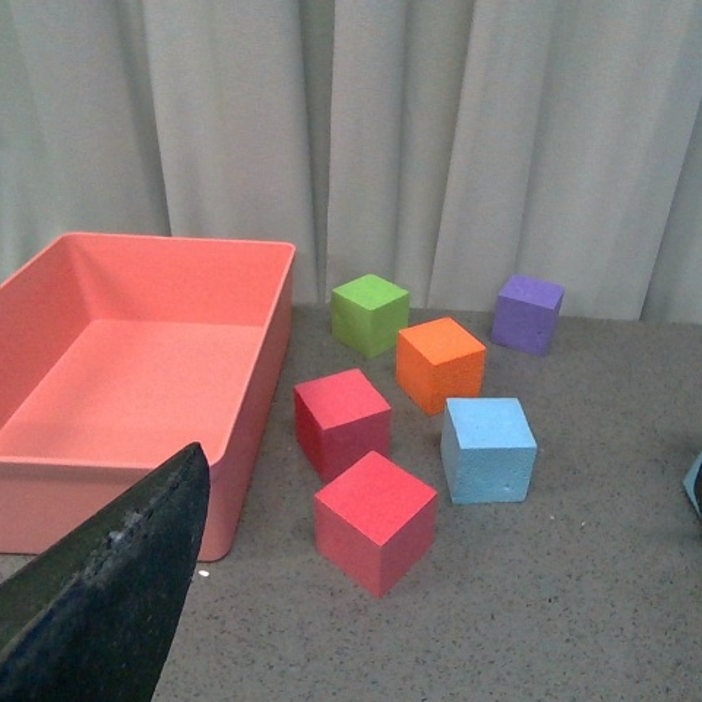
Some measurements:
Looking at the image, how far left or right of the fingertips is the cube located at (376, 512)?
1: left: 2.1 centimetres 2: right: 2.1 centimetres
Answer:
1
Give the depth of the cube located at (376, 512) relative to the camera.
1: 71.8 centimetres 2: 19.8 centimetres 3: 37.7 centimetres
Answer:
3
up or down in the picture so the gripper points at the cube located at (376, 512)
1: up 2: down
Answer:
2
